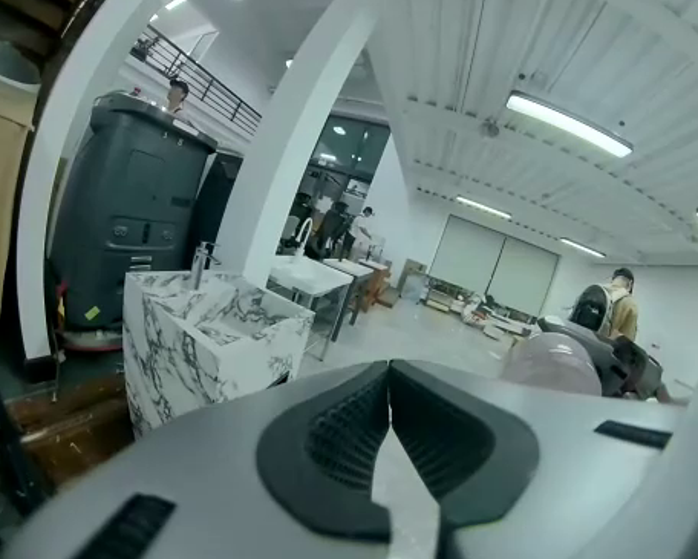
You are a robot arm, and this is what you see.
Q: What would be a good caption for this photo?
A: A gripper's fisheye view of a bright workspace with a marble-patterned sink.
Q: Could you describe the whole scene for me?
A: A gripper with dark, ridged jaws fills the bottom of the view, with a pale strip of something between them. Beyond it is a white room with a marble-patterned sink, a white sink, a large dark grey container-like object and a slanted-looking white pillar. A few people are around the room, including one with a backpack on the right, under long ceiling lights.
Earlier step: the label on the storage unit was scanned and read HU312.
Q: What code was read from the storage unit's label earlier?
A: HU312
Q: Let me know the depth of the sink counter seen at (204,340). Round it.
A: 0.5 m
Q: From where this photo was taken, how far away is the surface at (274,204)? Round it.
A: 1.1 m
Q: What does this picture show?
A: It shows a wide-angle view from a gripper inside a bright, white workshop-like room with sinks, tables and a few people in the background.
